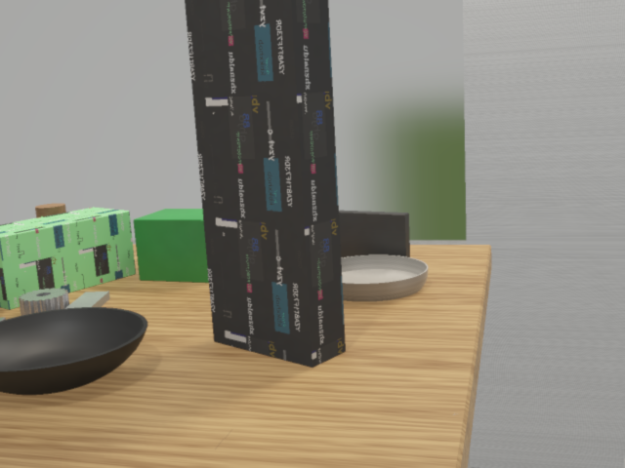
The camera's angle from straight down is 79°.
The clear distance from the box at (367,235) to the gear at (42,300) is 0.262 m.
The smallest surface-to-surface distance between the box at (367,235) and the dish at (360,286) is 0.008 m.
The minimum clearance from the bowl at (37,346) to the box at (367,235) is 0.269 m.
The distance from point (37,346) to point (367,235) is 0.332 m.
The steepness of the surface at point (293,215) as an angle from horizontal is 90°.
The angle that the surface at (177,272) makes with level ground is 90°.
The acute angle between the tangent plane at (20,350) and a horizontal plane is 37°.
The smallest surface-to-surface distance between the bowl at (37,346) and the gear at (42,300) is 0.085 m.
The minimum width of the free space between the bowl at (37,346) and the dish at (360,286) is 0.175 m.
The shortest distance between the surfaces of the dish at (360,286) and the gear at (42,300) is 0.215 m.
